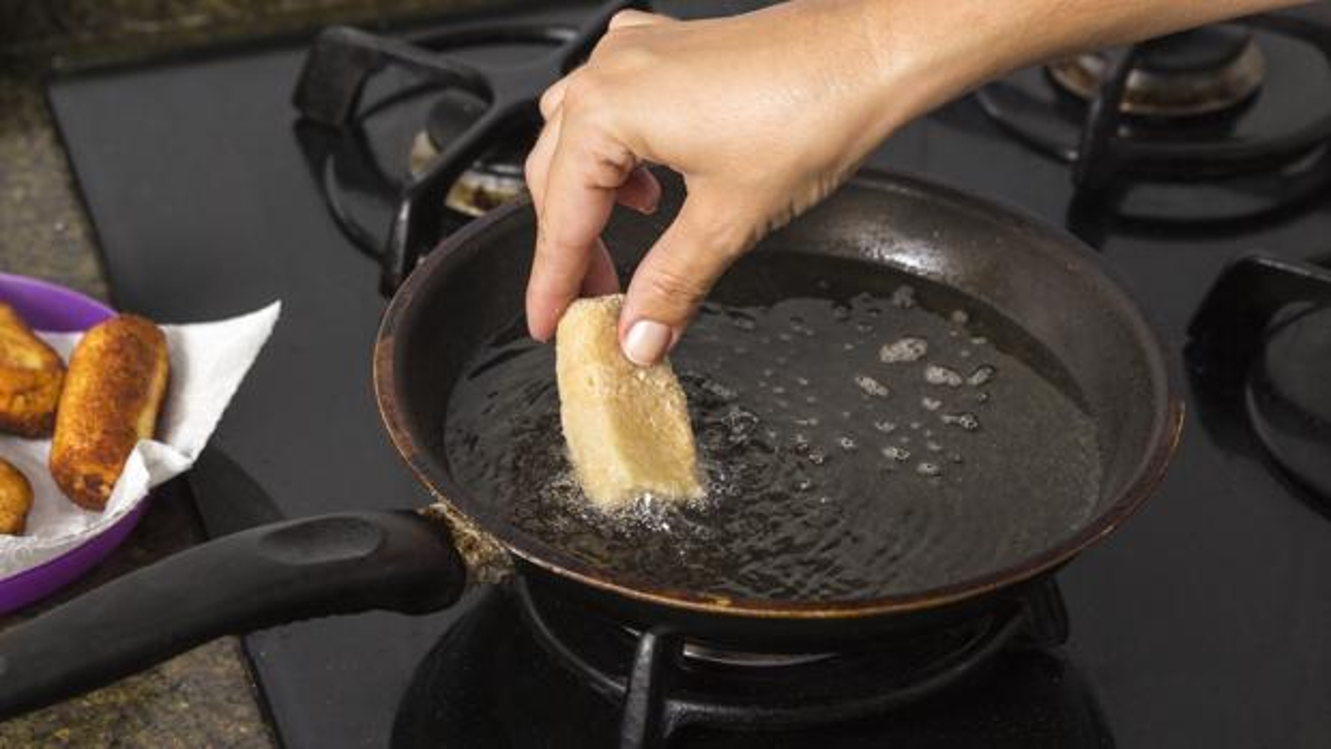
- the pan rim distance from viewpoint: 30.0 inches.
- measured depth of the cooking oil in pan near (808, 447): 35.2 inches.
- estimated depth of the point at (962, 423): 35.8 inches.
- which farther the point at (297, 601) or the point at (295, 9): The point at (295, 9).
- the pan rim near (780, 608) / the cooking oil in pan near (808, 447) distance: 5.5 inches.
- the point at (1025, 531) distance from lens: 33.8 inches.
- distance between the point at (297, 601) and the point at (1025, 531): 9.8 inches.
